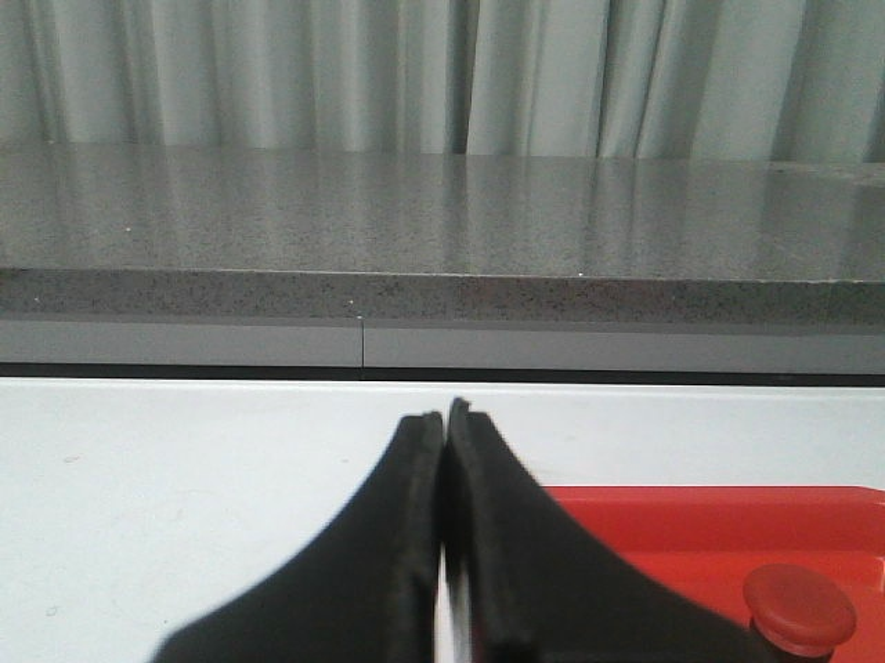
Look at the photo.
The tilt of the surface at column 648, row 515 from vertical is 15°.
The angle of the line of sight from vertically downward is 66°.
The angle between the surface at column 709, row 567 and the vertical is 81°.
